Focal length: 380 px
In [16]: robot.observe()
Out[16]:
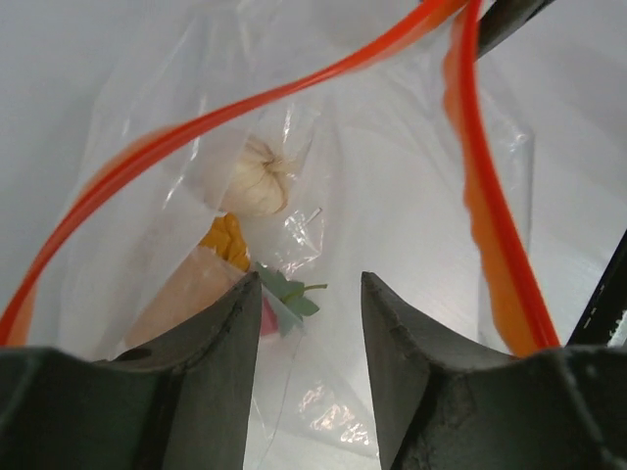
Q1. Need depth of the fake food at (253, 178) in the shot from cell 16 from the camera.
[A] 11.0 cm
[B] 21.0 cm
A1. B

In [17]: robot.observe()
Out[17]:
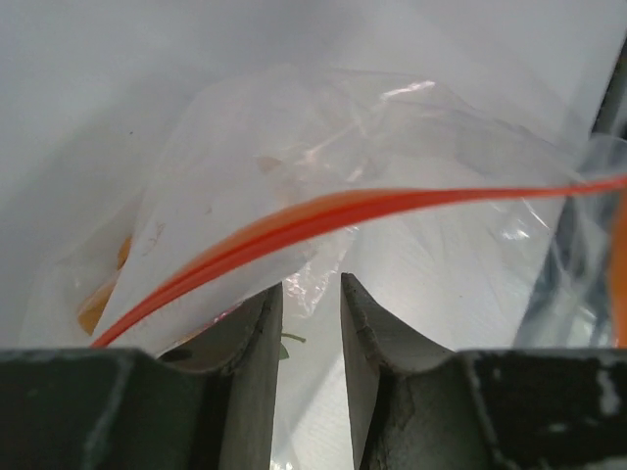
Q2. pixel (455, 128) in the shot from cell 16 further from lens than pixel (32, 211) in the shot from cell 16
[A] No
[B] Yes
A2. B

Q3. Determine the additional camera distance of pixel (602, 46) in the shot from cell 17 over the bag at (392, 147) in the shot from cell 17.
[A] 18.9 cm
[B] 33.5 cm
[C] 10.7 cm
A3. C

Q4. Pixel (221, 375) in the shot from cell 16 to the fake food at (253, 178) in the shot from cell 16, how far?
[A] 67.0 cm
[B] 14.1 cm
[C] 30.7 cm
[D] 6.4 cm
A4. B

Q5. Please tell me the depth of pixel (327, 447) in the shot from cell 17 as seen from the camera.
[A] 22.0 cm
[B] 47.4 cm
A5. A

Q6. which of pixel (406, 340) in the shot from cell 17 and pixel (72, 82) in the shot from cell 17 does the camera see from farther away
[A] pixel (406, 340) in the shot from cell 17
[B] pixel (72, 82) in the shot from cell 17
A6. B

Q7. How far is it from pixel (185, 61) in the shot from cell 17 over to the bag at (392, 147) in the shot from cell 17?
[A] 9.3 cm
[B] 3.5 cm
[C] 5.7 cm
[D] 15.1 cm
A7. D

